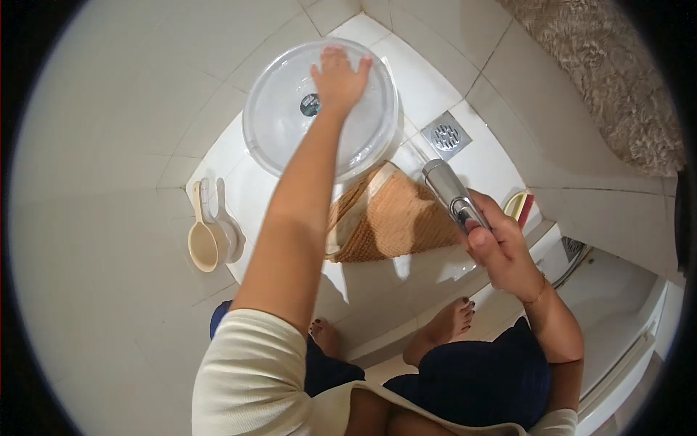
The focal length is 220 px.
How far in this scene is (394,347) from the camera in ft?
1.746

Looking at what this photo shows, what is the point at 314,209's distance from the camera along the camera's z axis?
0.252 m

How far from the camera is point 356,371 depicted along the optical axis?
419 mm

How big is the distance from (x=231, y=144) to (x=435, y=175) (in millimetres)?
681

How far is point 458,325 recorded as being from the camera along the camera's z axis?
1.503 ft

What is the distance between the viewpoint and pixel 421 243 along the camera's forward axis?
525 mm

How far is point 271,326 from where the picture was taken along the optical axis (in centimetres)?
15.1

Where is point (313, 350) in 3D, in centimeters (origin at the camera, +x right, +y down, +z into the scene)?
(-7.9, 28.1, 42.3)

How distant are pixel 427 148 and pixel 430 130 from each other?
0.052 metres

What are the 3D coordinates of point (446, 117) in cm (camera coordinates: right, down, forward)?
(25.2, -27.2, 50.2)

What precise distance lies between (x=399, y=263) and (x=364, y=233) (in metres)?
0.142

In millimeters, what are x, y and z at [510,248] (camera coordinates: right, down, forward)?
(142, 25, 161)

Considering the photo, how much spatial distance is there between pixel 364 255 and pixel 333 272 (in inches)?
4.85

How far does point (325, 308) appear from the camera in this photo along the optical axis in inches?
25.08

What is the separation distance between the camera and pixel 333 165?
11.48 inches

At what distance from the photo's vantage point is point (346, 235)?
53.9 cm
